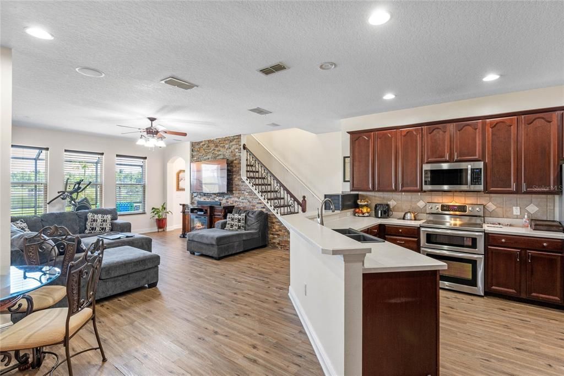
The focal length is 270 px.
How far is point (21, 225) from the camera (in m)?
4.879
